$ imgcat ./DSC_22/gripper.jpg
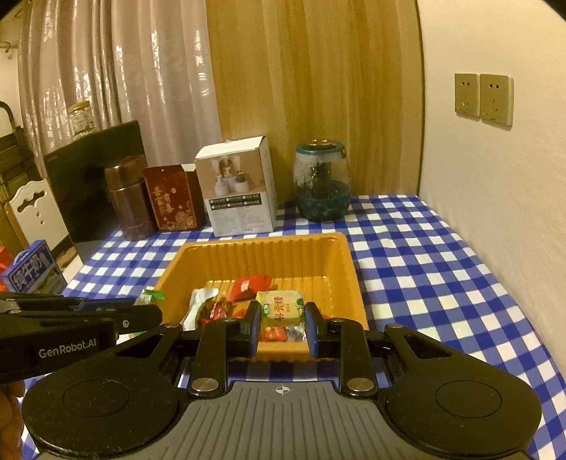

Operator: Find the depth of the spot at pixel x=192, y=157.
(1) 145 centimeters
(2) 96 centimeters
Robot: (1)
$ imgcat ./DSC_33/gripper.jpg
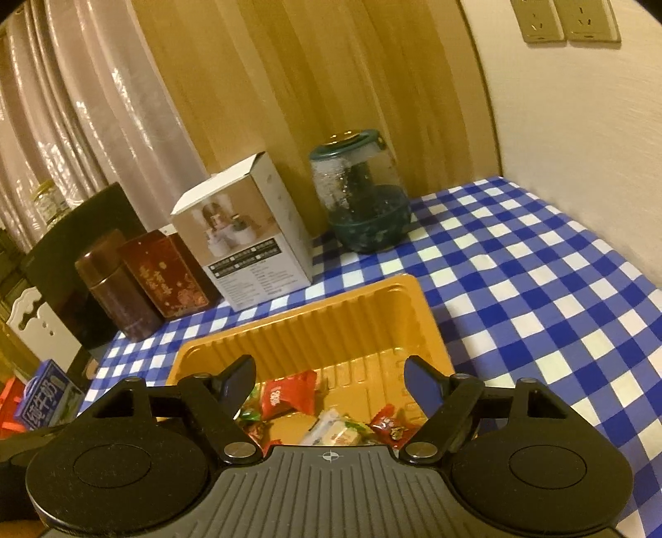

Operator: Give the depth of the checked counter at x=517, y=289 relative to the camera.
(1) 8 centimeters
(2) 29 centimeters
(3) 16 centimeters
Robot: (2)
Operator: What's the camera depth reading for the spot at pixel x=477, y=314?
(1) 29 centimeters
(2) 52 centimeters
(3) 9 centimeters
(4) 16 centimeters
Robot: (1)
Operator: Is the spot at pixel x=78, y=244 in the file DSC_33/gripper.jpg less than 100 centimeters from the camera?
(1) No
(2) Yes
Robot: (2)
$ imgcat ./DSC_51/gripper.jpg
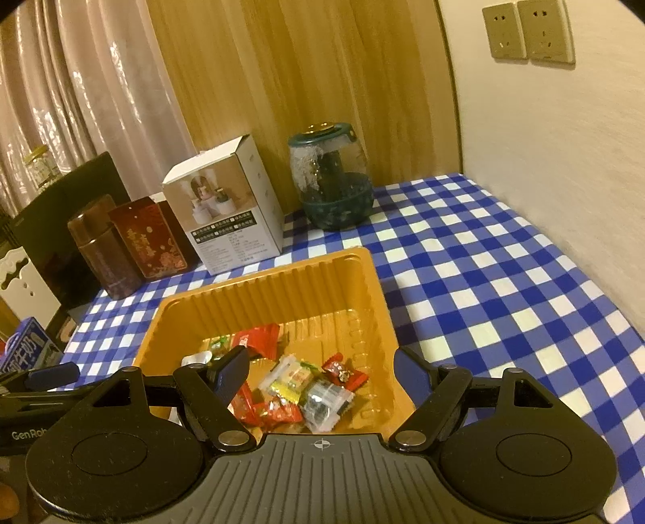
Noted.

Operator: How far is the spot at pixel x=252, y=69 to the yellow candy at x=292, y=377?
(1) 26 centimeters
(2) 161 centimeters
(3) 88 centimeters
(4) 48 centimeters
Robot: (4)
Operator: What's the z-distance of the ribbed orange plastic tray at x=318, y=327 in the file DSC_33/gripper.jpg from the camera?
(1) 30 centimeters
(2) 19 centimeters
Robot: (1)
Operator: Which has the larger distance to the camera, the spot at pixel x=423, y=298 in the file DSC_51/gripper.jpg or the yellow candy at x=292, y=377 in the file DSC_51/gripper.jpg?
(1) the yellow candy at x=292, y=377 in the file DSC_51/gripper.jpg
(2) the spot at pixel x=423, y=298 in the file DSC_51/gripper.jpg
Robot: (2)
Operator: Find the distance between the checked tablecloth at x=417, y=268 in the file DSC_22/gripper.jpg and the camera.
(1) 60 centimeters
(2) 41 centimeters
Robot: (2)
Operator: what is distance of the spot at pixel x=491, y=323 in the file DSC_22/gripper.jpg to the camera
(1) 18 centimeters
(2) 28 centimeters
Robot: (2)
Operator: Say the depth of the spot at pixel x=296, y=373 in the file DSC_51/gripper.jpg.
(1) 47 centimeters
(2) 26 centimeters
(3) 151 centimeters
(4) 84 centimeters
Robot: (2)
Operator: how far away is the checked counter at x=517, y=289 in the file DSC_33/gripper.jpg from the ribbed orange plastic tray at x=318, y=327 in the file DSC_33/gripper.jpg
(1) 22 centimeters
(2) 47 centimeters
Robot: (1)
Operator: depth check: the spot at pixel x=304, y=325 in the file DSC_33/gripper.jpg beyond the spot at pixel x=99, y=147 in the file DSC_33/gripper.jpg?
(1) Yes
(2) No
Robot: (2)
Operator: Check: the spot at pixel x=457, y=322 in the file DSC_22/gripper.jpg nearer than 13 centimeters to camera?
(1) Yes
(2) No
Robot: (2)
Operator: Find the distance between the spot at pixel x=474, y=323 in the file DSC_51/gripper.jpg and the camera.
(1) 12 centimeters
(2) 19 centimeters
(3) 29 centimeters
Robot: (3)
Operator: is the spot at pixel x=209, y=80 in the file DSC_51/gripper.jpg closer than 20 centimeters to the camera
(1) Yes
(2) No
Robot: (2)
